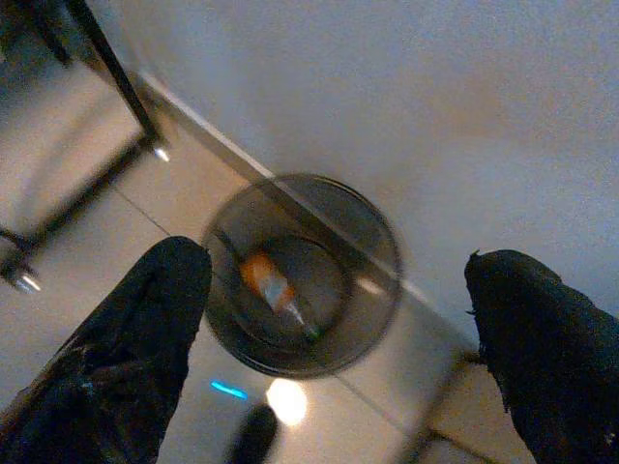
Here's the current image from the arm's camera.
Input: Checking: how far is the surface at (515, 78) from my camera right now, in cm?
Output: 24.6
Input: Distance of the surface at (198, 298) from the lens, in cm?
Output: 8.7
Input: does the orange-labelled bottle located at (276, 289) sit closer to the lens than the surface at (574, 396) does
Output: No
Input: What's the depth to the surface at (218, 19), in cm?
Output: 43.1
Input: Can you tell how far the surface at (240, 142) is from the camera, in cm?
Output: 69.0
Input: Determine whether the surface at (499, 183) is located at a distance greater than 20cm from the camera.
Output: Yes
